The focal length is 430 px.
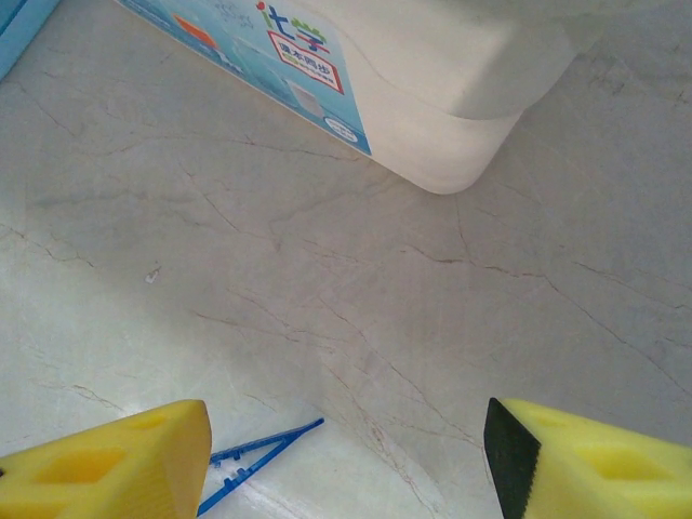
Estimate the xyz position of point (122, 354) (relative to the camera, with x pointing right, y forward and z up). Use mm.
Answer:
(-118, 228, -50)

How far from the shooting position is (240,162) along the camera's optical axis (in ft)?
0.780

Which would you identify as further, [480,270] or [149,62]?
[149,62]

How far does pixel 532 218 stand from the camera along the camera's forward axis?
0.692 feet

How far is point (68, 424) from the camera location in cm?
22.5

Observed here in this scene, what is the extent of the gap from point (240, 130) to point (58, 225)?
121 millimetres

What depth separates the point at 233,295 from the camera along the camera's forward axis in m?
0.225

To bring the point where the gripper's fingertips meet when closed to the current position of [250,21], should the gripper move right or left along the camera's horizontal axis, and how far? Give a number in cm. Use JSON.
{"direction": "left", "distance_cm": 3.3}

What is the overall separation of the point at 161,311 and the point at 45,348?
0.071m

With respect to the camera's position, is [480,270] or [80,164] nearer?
[480,270]

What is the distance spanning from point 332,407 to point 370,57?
158 millimetres

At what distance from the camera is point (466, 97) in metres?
0.108

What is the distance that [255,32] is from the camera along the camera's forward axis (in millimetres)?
152

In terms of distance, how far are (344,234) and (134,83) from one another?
0.162m

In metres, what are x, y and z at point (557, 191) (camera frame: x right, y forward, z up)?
(0.108, 0.211, 0.035)

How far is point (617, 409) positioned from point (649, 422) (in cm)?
1.4

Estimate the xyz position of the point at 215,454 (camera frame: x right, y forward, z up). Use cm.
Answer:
(-6.2, 21.0, -9.6)

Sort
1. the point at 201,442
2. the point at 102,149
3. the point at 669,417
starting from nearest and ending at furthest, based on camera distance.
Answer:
the point at 201,442 → the point at 669,417 → the point at 102,149

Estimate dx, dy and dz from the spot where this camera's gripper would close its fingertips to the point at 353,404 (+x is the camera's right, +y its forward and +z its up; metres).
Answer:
(0.004, 0.114, -0.035)

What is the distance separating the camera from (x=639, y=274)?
20.0 cm

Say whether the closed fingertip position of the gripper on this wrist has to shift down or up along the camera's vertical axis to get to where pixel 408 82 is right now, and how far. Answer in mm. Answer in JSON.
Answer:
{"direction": "up", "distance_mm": 84}

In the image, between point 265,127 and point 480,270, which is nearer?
point 480,270

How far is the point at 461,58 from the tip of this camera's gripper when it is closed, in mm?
83

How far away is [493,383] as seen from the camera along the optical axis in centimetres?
20.0

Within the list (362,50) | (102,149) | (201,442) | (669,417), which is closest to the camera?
(201,442)

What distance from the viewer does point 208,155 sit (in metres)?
0.241

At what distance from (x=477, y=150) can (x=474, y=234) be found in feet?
0.220
